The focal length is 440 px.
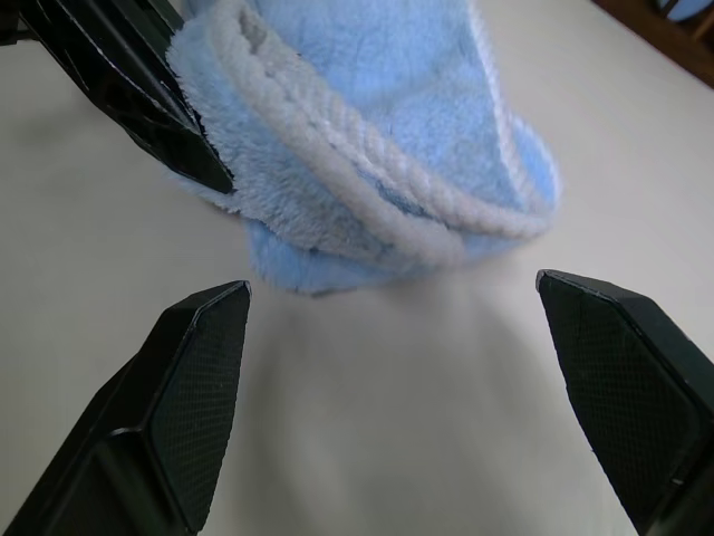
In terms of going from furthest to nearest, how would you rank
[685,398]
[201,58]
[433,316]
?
[433,316]
[201,58]
[685,398]

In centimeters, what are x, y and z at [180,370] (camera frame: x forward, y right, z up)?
(6.5, -2.6, -1.5)

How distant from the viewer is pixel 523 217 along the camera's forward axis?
4.95 inches

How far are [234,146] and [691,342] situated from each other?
102 millimetres

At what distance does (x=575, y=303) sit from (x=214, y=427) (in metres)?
0.073

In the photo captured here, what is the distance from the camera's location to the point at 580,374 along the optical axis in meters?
0.085

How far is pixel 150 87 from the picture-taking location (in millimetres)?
105

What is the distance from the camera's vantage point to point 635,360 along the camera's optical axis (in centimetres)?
6.8

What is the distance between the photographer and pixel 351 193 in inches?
4.31

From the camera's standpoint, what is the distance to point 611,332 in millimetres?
75

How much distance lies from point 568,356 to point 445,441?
5.3cm

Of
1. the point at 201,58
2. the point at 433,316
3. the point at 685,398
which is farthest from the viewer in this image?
the point at 433,316

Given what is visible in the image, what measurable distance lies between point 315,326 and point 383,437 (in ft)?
0.128

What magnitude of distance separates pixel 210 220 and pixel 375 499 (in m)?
0.101

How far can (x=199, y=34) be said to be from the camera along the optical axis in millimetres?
106

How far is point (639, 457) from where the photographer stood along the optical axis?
2.64 inches

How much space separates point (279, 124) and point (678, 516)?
102 mm

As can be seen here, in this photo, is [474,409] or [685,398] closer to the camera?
[685,398]

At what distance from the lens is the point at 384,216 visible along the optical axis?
108mm

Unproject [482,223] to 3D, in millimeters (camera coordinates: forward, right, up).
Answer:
(120, 35, 12)

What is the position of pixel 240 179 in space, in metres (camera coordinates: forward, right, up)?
(0.117, -0.030, 0.023)
